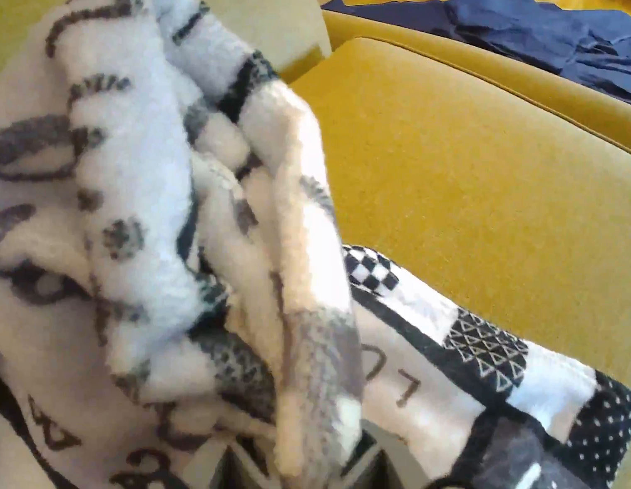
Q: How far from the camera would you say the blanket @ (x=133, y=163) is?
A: I'd estimate 8.2 centimetres.
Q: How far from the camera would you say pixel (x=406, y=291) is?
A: I'd estimate 27.2 centimetres.
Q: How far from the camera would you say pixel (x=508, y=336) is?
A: I'd estimate 25.9 centimetres.
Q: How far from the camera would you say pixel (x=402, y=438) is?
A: I'd estimate 20.0 centimetres.
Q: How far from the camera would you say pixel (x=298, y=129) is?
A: I'd estimate 11.3 centimetres.
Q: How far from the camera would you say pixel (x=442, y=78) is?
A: I'd estimate 54.4 centimetres.
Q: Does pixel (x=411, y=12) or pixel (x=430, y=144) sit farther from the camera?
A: Pixel (x=411, y=12).
